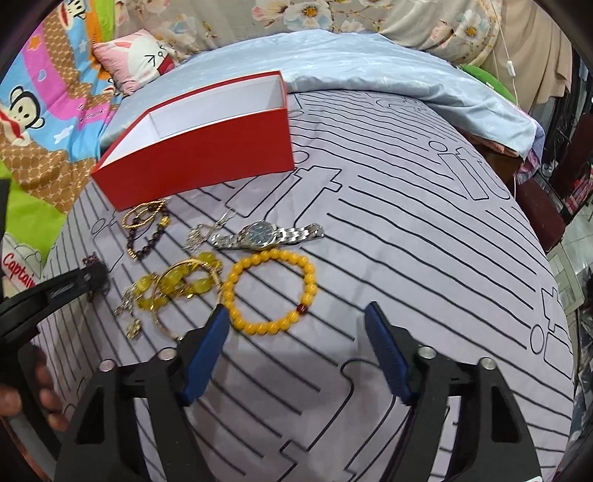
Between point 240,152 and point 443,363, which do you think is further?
point 240,152

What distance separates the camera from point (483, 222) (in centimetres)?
16.1

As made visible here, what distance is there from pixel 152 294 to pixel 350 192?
0.614ft

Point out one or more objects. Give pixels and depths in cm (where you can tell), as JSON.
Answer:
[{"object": "orange bead bracelet", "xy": [308, 274]}, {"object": "pale blue quilt", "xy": [371, 67], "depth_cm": 36.6}, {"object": "gold bangle", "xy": [153, 301]}, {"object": "silver watch", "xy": [263, 234], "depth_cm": 16.9}]

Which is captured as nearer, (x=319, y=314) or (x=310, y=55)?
(x=319, y=314)

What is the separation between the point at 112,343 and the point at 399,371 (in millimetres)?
208

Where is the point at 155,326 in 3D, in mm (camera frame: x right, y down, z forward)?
(-108, 59, 144)

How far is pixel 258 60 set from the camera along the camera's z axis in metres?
0.47

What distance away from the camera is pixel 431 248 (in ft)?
0.51

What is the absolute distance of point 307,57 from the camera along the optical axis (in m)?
0.44

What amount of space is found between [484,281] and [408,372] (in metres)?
0.13

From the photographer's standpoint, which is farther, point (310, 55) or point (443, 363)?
point (310, 55)

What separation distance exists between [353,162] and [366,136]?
0.06 meters

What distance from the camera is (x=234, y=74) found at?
389 mm

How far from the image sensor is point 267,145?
19.0 centimetres

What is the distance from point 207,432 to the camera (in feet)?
0.33

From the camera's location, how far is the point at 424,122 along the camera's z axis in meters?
0.27

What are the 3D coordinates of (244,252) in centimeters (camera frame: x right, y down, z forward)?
(-4.1, 0.2, 17.3)
